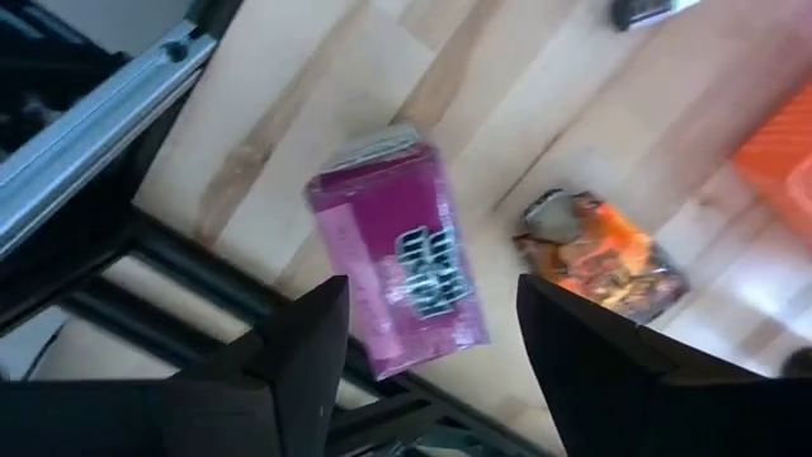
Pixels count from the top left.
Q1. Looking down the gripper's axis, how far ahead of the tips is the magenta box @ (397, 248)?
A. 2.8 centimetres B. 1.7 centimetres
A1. B. 1.7 centimetres

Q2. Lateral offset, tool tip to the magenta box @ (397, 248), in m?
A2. 0.012 metres left

